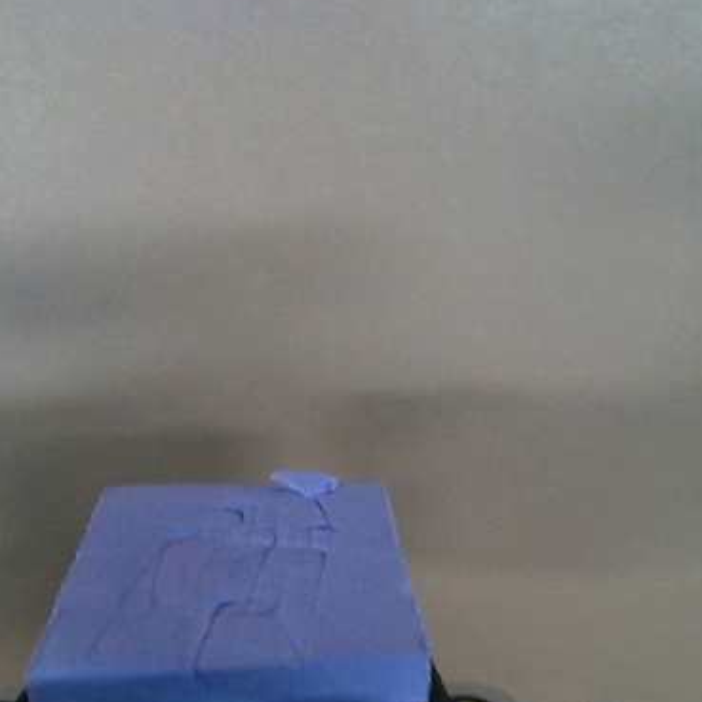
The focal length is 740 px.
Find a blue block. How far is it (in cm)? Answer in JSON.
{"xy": [227, 670], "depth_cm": 11.1}
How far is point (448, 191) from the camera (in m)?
0.215
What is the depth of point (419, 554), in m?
0.255
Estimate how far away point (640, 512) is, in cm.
24.2
